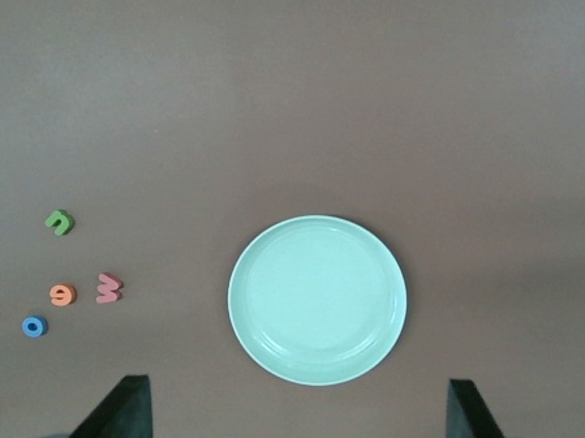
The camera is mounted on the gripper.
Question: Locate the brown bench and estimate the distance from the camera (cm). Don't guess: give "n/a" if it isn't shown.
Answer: (503, 61), 51.1 centimeters

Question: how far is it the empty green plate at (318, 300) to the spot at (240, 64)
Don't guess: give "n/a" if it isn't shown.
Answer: Approximately 27.5 centimeters

